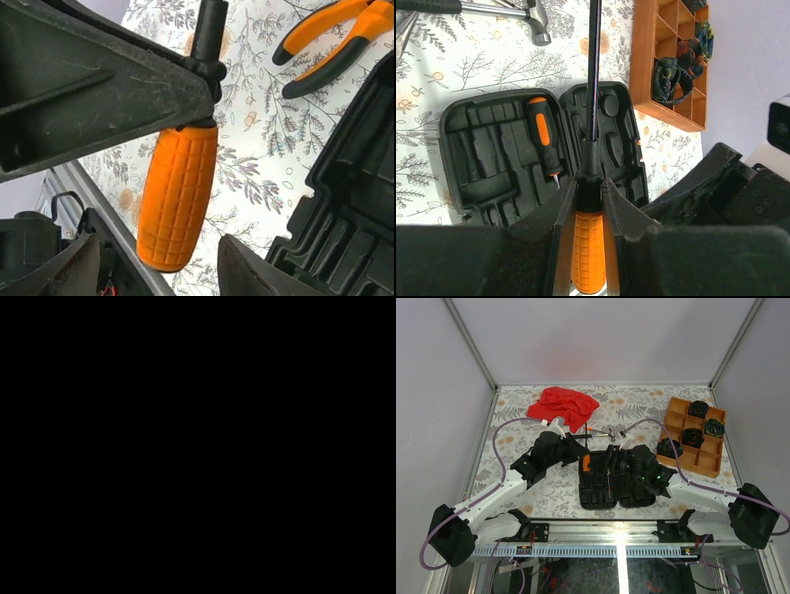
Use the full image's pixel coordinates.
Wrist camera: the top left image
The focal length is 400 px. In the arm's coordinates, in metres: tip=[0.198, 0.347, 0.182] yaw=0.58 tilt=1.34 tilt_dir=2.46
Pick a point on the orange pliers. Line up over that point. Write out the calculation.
Orange pliers: pixel (378, 20)
Going straight down, the gripper lands at: (184, 248)
Gap right in the picture: about 0.034 m
Gap up in the picture: about 0.164 m
Picture right, in the arm's axes = (cos(yaw), sin(yaw)) = (cos(0.58), sin(0.58)) = (0.836, 0.548)
Picture up, in the arm's axes = (-sin(yaw), cos(yaw)) = (-0.548, 0.836)
Move = gap right * picture right + gap up * picture up = 0.034 * (0.836, 0.548) + 0.164 * (-0.548, 0.836) = (-0.061, 0.156) m
Goal = tip + move = (0.198, 0.347) + (-0.061, 0.156) = (0.137, 0.503) m
Distance to move = sqrt((-0.061)^2 + 0.156^2) = 0.168 m
Lined up before moving (within 0.02 m)? 0.168 >= 0.02, so no
